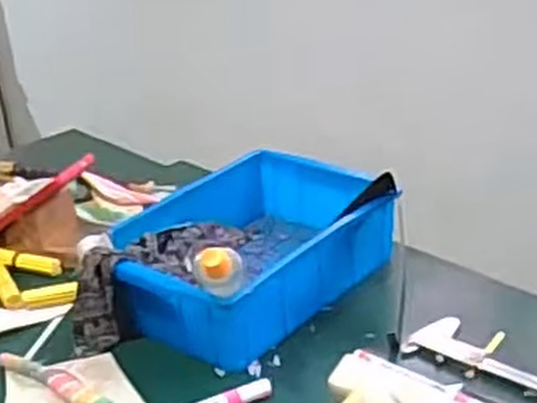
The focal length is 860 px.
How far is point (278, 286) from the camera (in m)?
0.857
